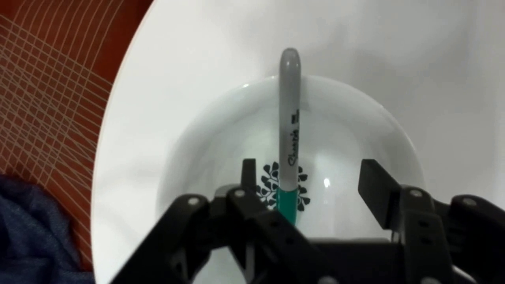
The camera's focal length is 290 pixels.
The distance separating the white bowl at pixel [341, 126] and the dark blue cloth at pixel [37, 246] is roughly 504 mm.
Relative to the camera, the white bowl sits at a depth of 174 mm.
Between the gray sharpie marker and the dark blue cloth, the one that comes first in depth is the gray sharpie marker.
